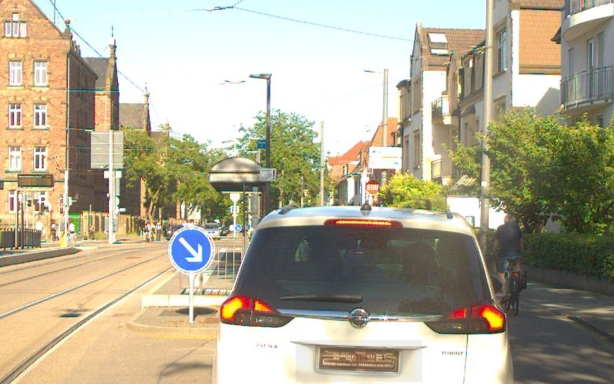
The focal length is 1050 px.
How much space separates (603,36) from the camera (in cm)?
3642

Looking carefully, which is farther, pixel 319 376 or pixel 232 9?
pixel 232 9

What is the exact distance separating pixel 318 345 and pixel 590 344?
9.53 metres

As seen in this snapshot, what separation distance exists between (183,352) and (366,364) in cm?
708

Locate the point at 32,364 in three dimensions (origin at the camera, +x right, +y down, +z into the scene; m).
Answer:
(-3.08, 1.84, 11.80)

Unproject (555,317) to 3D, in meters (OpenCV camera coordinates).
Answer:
(4.46, 2.14, 18.76)

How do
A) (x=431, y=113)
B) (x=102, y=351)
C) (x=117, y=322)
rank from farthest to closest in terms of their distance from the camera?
(x=431, y=113) > (x=117, y=322) > (x=102, y=351)

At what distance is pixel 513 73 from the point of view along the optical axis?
4991 cm

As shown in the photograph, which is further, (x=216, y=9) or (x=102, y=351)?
(x=216, y=9)

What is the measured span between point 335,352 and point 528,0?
46921mm

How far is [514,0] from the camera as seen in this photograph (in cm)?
4998

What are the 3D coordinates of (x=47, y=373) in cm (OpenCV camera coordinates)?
(-268, 178, 1083)

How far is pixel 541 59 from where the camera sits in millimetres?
50081

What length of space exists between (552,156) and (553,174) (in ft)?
1.83

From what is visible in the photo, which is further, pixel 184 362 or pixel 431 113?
pixel 431 113

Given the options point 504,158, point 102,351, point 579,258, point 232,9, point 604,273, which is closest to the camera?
point 102,351

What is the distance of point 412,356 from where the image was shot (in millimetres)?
5845

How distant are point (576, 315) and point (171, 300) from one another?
715cm

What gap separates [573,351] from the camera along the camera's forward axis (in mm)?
13609

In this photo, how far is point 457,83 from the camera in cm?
6429

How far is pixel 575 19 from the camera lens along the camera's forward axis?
37321mm

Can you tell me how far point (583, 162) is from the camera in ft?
94.9

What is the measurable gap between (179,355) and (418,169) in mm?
57543
